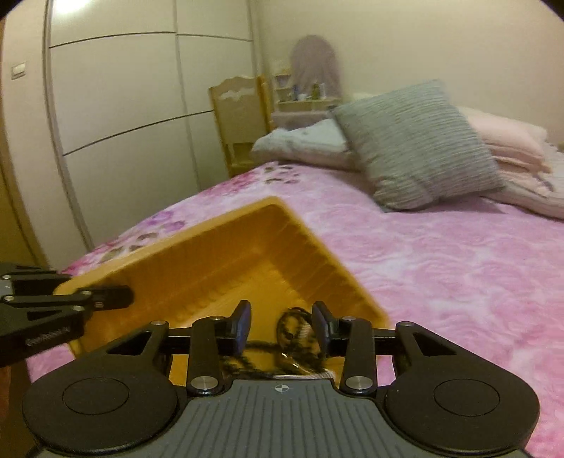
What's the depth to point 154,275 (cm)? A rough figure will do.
21
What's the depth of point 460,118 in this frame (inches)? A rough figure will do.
21
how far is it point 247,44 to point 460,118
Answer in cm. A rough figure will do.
208
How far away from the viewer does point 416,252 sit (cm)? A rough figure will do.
44
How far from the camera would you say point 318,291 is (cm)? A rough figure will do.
31
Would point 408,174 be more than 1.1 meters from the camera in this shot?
No
